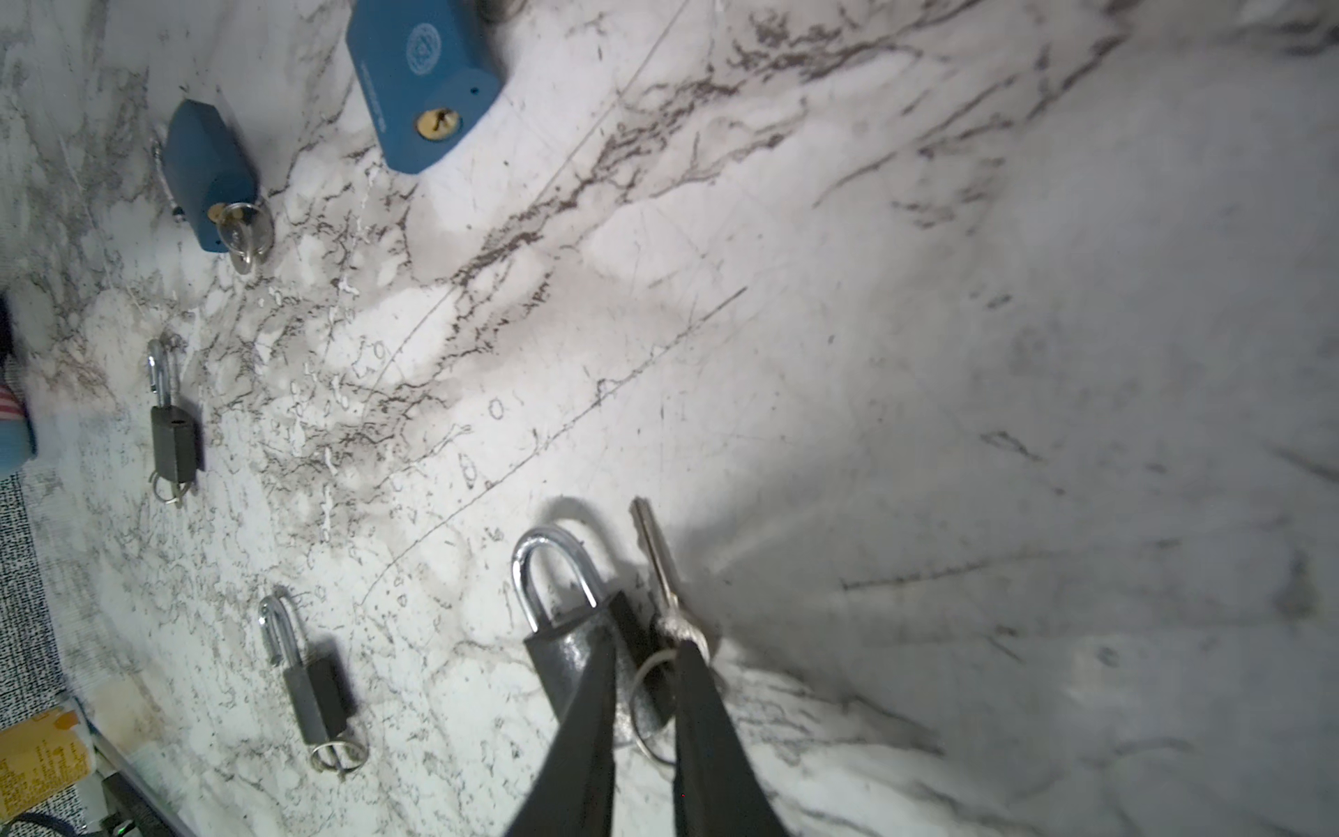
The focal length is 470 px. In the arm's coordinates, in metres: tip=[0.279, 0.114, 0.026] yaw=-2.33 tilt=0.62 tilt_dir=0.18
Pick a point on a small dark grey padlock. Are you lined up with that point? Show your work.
Small dark grey padlock: pixel (572, 646)
Going straight down, the gripper lands at: (672, 634)
Error right in the image ≈ -0.022 m
Error up in the image ≈ -0.004 m
Image right, in the arm's axes = (cos(yaw), sin(yaw)) = (cos(-2.33), sin(-2.33)) = (-0.688, -0.725)
Image up, in the arm's axes = (-sin(yaw), cos(yaw)) = (0.725, -0.688)
Move = error right · image right + error up · image up = -0.022 · (-0.688, -0.725) + (-0.004) · (0.725, -0.688) = (0.012, 0.019) m
New position = tip + move = (0.279, 0.114) + (0.012, 0.019) = (0.291, 0.133) m
Distance to move = √(0.012² + 0.019²) = 0.022 m
Lined up (within 0.02 m)? 0.022 ≥ 0.02, so no
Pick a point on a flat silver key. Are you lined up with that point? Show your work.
Flat silver key: pixel (656, 559)
Going straight down, the gripper lands at: (672, 634)
Error right in the image ≈ -0.005 m
Error up in the image ≈ 0.015 m
Image right, in the arm's axes = (cos(yaw), sin(yaw)) = (cos(-2.33), sin(-2.33)) = (-0.688, -0.725)
Image up, in the arm's axes = (-sin(yaw), cos(yaw)) = (0.725, -0.688)
Move = error right · image right + error up · image up = -0.005 · (-0.688, -0.725) + 0.015 · (0.725, -0.688) = (0.014, -0.007) m
New position = tip + move = (0.279, 0.114) + (0.014, -0.007) = (0.293, 0.107) m
Distance to move = √(0.014² + (-0.007)²) = 0.016 m
Lined up (within 0.02 m)? 0.016 < 0.02, so yes
